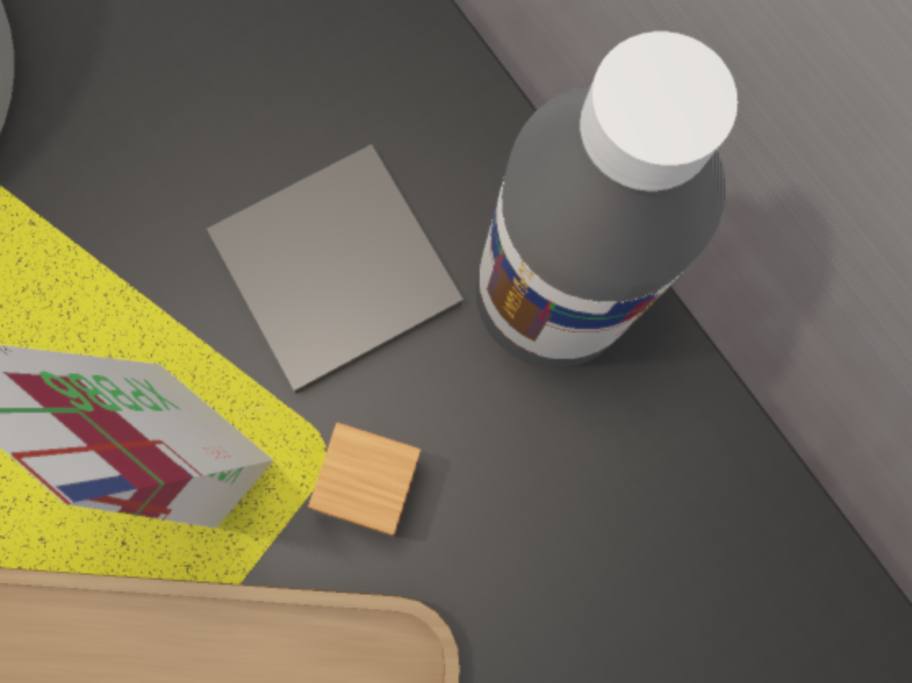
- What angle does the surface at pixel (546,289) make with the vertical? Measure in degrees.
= 0
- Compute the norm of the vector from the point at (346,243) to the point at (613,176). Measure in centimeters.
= 13.9
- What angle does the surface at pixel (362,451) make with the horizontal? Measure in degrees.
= 0
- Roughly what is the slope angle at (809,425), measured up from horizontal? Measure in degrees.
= 90
